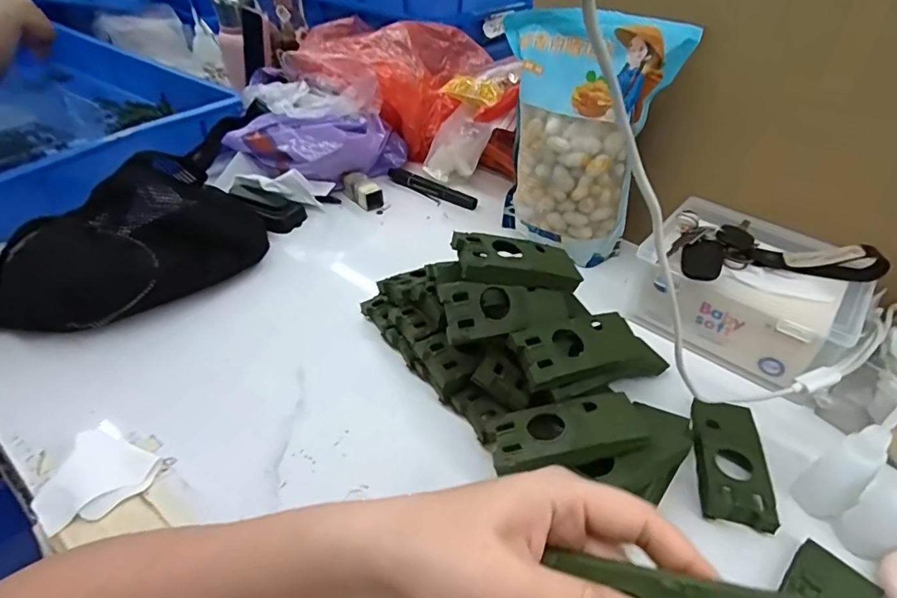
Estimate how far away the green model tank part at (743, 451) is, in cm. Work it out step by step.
Opposite edges: (694, 400), (773, 532)
Actual span across the view ≈ 11.6 cm
Span in pixels = √((773 − 694)² + (532 − 400)²) = 154 px
Focal length ≈ 500 px
Distance from the camera = focal length × actual span / span in pixels = 500 × 11.6 / 154 = 37.7 cm
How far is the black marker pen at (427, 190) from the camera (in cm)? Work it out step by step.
Opposite edges: (388, 171), (476, 207)
Actual span across the view ≈ 13.0 cm
Span in pixels = √((476 − 388)² + (207 − 171)²) = 95 px
Distance from the camera = focal length × actual span / span in pixels = 500 × 13.0 / 95 = 68.4 cm
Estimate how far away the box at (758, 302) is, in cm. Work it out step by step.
Opposite edges: (636, 253), (871, 327)
Actual span across the view ≈ 22.9 cm
Span in pixels = √((871 − 636)² + (327 − 253)²) = 246 px
Distance from the camera = focal length × actual span / span in pixels = 500 × 22.9 / 246 = 46.5 cm
